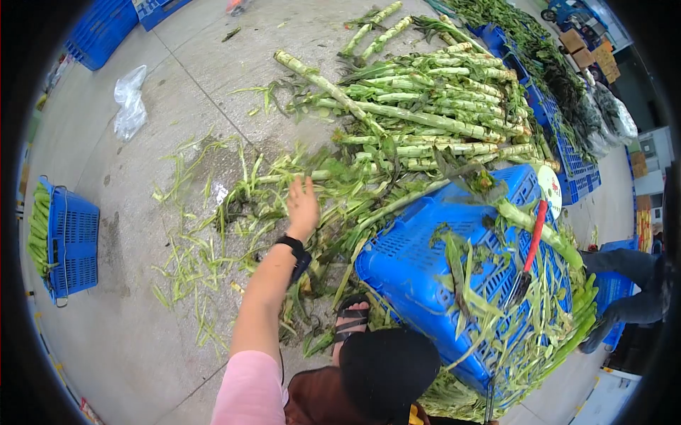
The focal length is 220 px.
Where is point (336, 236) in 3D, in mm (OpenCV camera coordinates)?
(-37, 55, 628)

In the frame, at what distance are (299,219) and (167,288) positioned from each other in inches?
23.94

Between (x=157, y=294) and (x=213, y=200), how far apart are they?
0.449 m

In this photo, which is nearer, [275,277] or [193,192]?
[275,277]

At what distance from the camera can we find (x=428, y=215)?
600 millimetres

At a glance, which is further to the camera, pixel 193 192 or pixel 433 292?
pixel 193 192

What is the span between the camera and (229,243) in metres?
0.591

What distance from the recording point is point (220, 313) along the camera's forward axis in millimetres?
571

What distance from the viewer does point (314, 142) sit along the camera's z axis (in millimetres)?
647

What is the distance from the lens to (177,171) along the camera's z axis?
22.95 inches

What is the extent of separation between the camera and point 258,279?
0.312m

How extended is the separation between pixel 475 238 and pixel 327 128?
0.546 meters

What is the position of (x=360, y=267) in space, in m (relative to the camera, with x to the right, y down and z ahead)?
(0.033, 0.145, 0.620)

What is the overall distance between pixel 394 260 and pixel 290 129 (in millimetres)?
511

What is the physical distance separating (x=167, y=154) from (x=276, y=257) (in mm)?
667

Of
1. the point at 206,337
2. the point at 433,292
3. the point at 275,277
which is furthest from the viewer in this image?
the point at 206,337

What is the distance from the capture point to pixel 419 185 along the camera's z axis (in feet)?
2.135

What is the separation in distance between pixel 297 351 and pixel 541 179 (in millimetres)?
1080

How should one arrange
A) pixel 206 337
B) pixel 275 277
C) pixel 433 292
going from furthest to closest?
pixel 206 337 → pixel 275 277 → pixel 433 292

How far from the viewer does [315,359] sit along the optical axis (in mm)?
601

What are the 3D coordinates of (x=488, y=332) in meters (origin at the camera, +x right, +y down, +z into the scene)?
(0.257, 0.213, 0.300)

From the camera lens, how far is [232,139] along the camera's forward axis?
0.616m
